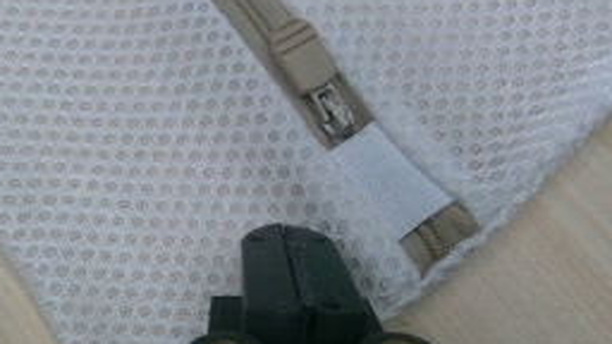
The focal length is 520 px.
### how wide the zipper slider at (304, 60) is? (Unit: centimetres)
1.1 cm

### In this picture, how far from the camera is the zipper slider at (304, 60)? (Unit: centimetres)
12.0 cm

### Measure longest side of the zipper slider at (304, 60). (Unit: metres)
0.031 m

